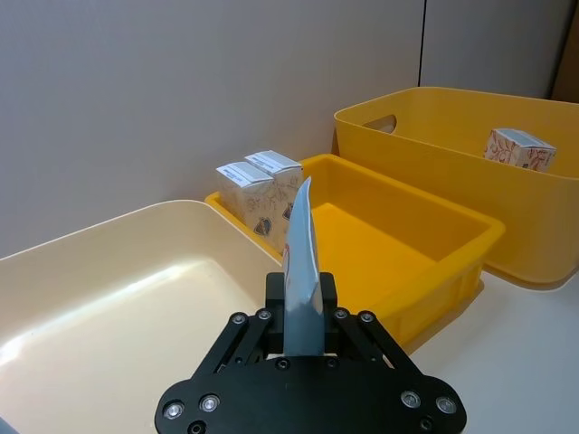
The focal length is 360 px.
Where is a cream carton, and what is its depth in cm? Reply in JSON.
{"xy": [517, 148], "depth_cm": 35.0}
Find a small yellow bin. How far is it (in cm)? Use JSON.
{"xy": [403, 250], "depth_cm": 38.9}
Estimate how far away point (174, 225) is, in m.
0.379
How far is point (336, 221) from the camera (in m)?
0.452
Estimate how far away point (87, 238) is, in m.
0.339
